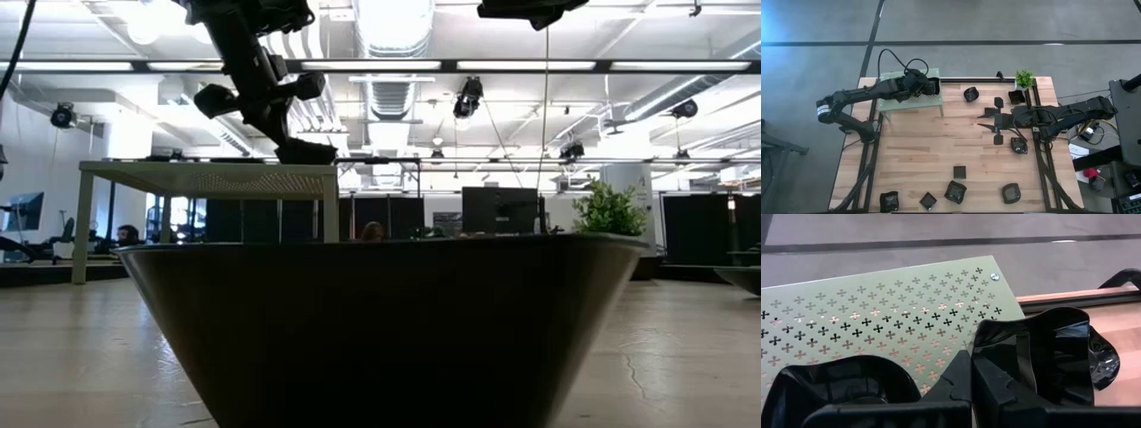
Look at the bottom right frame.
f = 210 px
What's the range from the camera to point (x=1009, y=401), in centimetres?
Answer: 6.0
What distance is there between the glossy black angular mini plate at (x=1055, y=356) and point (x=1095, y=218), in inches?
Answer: 109.8
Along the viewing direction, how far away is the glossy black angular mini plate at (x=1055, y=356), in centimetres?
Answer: 13.2
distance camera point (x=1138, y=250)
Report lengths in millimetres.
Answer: 2052
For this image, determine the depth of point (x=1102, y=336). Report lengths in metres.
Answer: 0.351
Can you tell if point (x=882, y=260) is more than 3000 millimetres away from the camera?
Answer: no
